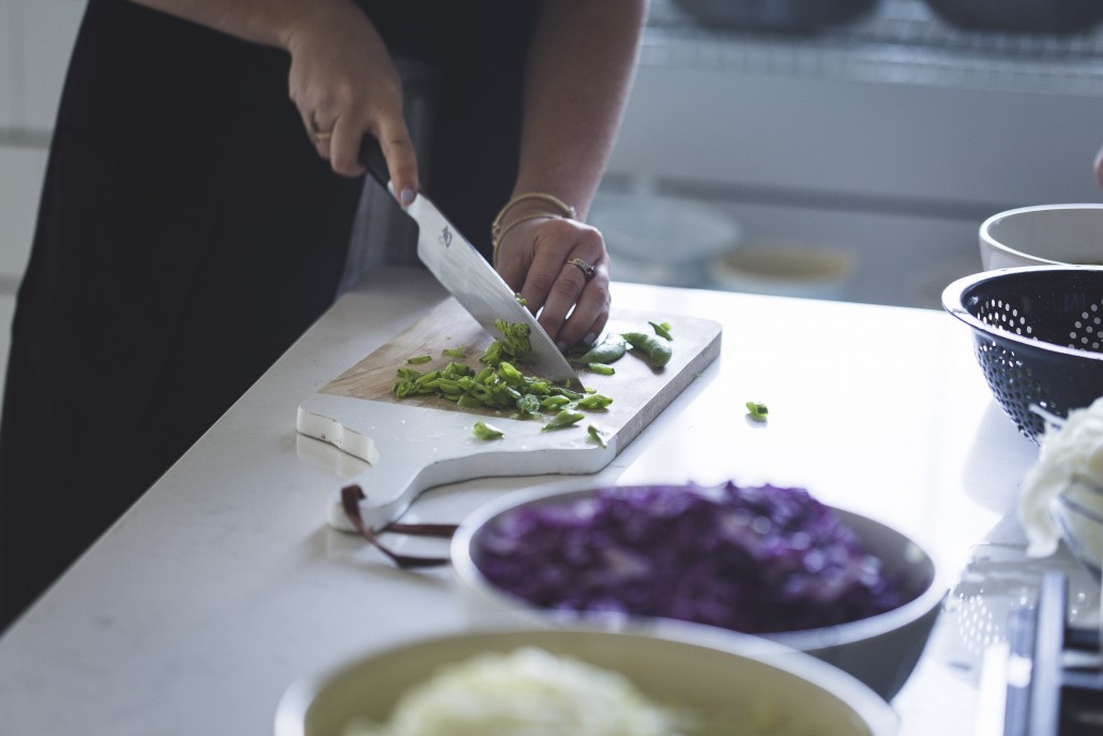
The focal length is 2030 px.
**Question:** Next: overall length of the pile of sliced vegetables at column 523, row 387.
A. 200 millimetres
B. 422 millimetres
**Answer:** A

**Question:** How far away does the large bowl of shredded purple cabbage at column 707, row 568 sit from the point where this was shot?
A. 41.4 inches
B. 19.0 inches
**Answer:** A

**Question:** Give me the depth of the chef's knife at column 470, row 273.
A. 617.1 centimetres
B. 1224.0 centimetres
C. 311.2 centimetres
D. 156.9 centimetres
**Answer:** D

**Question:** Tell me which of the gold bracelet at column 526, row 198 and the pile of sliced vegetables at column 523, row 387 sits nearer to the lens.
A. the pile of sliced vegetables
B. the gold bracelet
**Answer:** A

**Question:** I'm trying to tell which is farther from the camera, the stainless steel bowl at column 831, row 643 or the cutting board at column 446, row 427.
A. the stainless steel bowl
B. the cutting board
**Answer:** B

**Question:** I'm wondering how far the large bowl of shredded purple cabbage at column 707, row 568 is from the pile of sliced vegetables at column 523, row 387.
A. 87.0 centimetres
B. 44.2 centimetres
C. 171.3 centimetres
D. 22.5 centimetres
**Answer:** B

